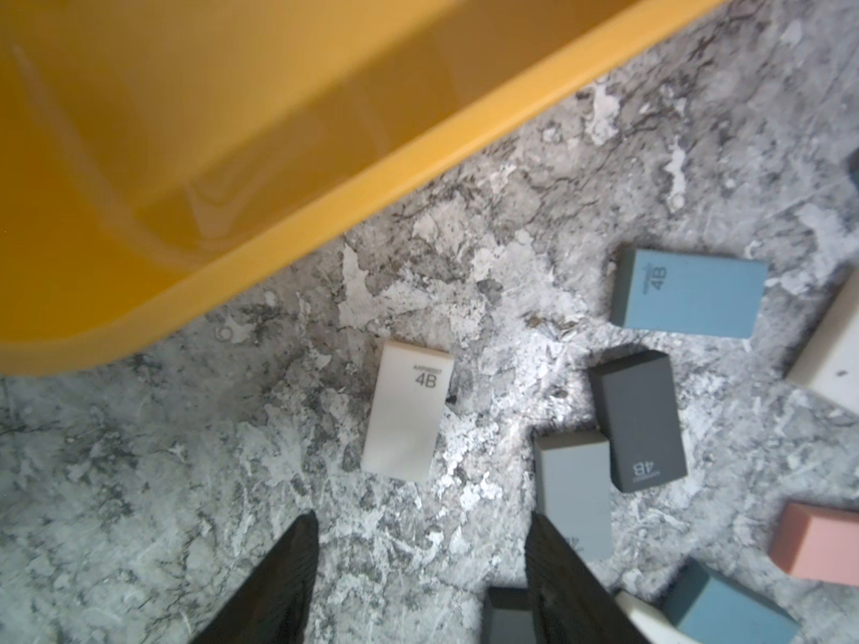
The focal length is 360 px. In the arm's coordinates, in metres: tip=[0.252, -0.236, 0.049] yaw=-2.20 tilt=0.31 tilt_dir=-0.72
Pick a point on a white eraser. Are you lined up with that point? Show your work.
White eraser: at (409, 412)
Where the gripper would land: (412, 466)
Error right in the image ≈ -0.001 m
Error up in the image ≈ 0.019 m
Image right, in the arm's axes = (cos(yaw), sin(yaw)) = (cos(-2.20), sin(-2.20)) = (-0.589, -0.808)
Image up, in the arm's axes = (-sin(yaw), cos(yaw)) = (0.808, -0.589)
Move = error right * image right + error up * image up = -0.001 * (-0.589, -0.808) + 0.019 * (0.808, -0.589) = (0.016, -0.010) m
Goal = tip + move = (0.252, -0.236) + (0.016, -0.010) = (0.268, -0.246) m
Length of the move = sqrt(0.016^2 + (-0.010)^2) = 0.019 m
Lined up (within 0.02 m)? 0.019 < 0.02, so yes
